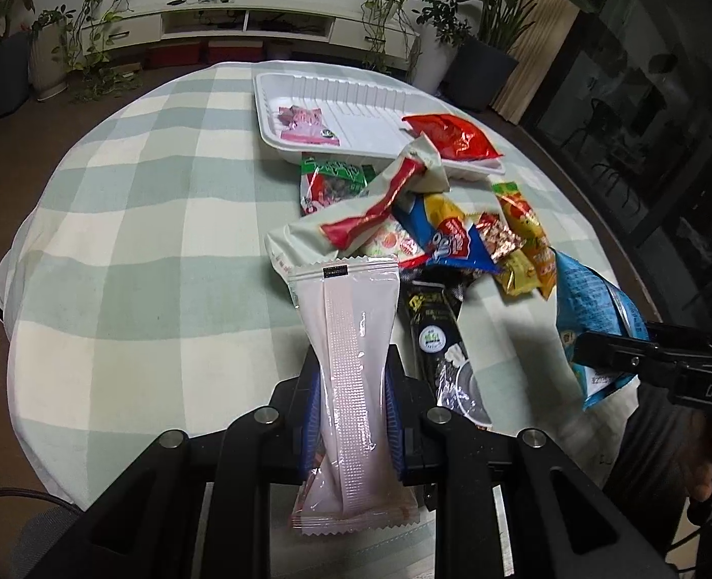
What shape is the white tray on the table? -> The white tray is rectangular with rounded corners.
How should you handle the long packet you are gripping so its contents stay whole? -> Hold it gently but securely, without squeezing hard, so that whatever is inside isn't crushed.
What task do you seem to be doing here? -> You seem to be picking up wrapped snack packets from the table, probably to sort them or put them in the tray.
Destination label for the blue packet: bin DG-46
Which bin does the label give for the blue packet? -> The label gives bin DG-46 for the blue packet.
Distance from camera: which is greater, the pale green-and-white checked cloth at pixel (147, 234) or pixel (379, 60)? -> Probably pixel (379, 60).
Say the depth of pixel (474, 51). A rough figure will do. -> 149 centimeters.
What's the camera depth reading for the low white media cabinet at pixel (239, 20)? A rough figure will do. -> The camera is 116 centimeters from the low white media cabinet at pixel (239, 20).
